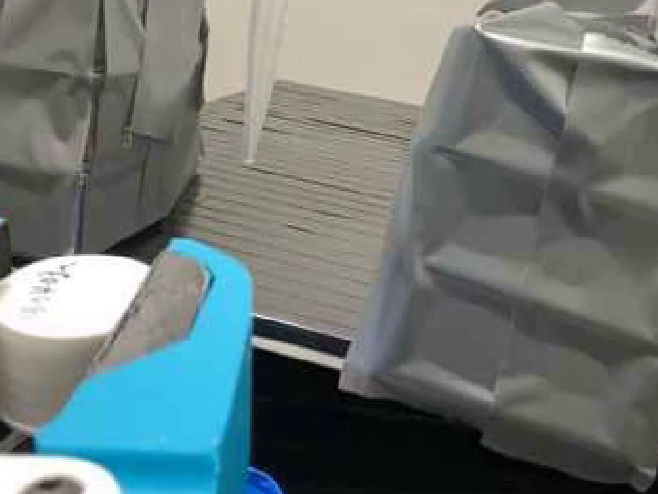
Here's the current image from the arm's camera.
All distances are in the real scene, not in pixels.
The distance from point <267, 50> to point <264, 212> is 0.175 m.
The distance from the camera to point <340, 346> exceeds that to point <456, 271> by 0.050 m.
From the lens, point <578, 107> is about 0.216 m away.
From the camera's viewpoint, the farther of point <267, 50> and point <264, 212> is point <264, 212>.
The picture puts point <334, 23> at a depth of 0.757 m.
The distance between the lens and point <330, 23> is 0.757 m.
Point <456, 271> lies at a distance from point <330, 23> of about 0.560 m.
